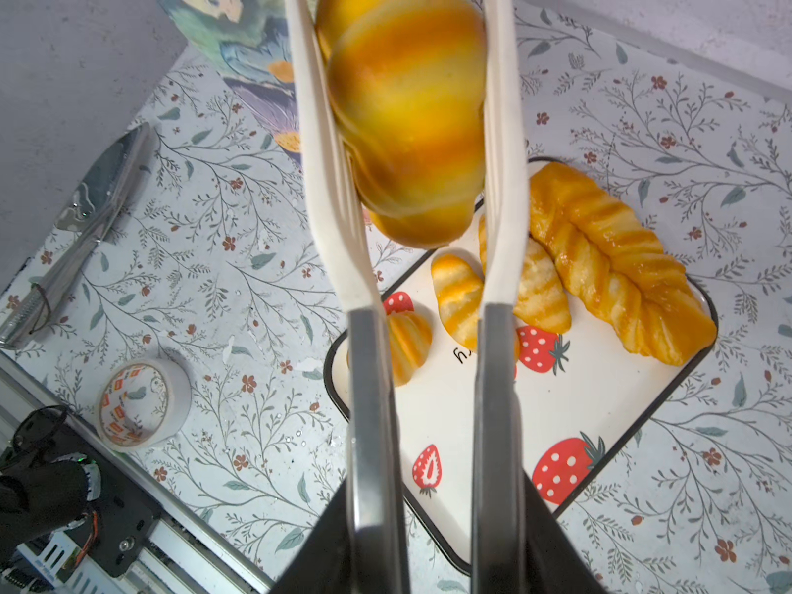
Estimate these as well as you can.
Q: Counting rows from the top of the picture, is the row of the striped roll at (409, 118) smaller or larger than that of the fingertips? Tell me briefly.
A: The row number is smaller for the striped roll at (409, 118).
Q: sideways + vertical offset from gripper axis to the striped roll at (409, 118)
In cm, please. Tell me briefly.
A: Adjust 0.9cm left and 8.7cm up.
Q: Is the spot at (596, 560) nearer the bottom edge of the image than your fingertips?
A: Yes.
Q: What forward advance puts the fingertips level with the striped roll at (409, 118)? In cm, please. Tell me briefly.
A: Approximately 4.1cm.
